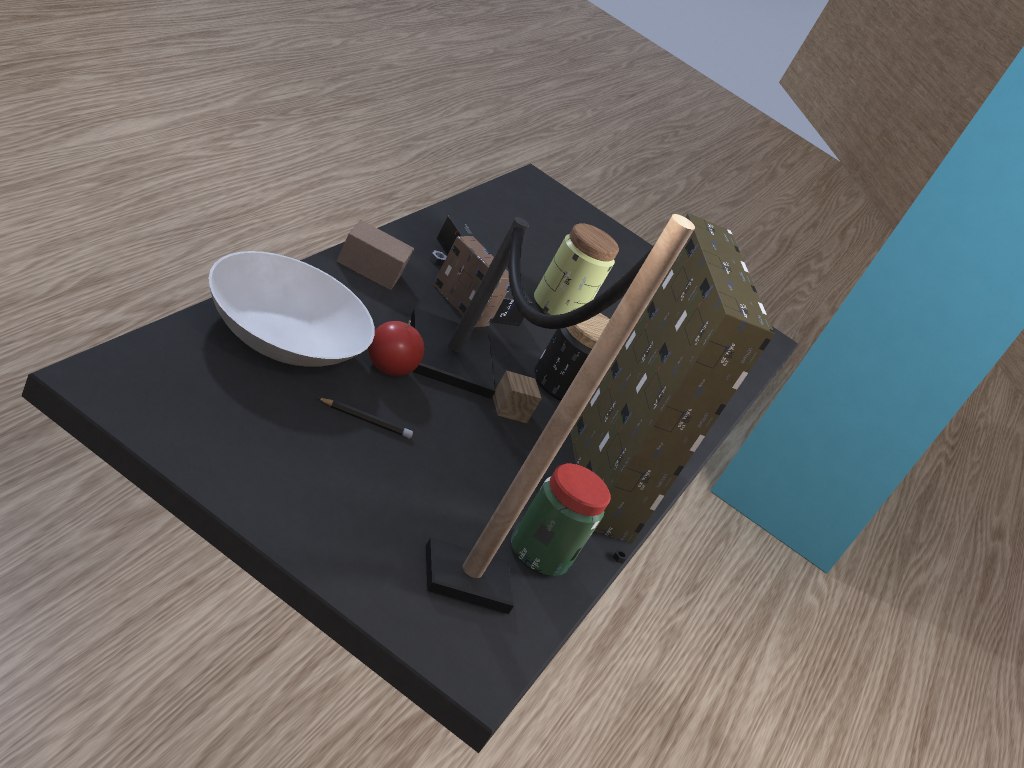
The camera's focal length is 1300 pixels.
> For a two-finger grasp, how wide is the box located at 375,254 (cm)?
8 centimeters
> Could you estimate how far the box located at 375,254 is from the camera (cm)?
157 centimeters
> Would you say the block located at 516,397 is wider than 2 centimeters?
yes
